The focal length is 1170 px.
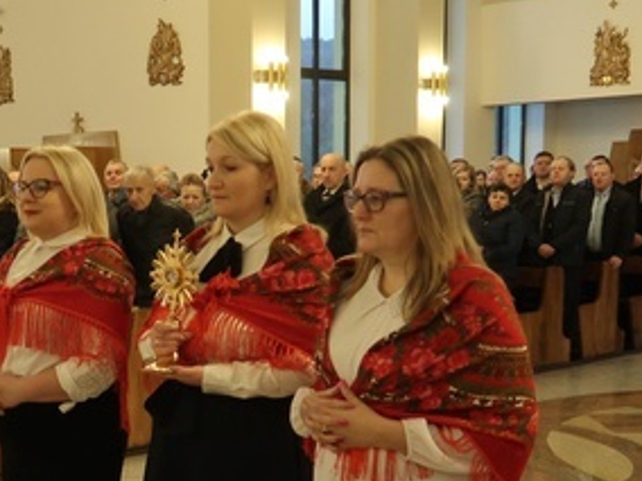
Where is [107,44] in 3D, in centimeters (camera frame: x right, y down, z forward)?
(-246, -227, 1348)

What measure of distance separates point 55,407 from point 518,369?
115cm

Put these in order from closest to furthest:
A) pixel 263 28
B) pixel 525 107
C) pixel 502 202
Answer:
1. pixel 502 202
2. pixel 263 28
3. pixel 525 107

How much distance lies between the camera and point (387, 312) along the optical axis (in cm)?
207

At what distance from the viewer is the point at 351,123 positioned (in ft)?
50.9

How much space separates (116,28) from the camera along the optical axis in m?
13.4

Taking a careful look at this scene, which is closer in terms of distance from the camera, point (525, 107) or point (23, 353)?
point (23, 353)

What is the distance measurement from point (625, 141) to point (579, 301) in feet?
25.6

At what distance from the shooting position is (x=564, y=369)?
8942 millimetres

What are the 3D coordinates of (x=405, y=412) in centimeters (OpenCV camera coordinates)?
(14, 29, 198)

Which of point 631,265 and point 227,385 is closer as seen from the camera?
point 227,385

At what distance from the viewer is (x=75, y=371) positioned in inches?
101

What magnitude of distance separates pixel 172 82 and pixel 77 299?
1033 cm

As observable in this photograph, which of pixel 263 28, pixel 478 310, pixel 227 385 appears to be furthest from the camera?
pixel 263 28

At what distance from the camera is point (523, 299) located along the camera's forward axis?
9102 millimetres

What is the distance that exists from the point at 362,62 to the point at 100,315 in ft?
43.4

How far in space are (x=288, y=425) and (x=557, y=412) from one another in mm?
5083

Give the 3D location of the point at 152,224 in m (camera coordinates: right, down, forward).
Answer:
(-0.90, -0.09, 6.21)

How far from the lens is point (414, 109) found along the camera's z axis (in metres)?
15.2

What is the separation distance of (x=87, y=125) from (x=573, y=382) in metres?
7.50

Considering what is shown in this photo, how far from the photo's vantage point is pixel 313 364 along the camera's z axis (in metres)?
2.34

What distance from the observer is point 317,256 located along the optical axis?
7.94 ft

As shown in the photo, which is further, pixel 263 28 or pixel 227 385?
pixel 263 28
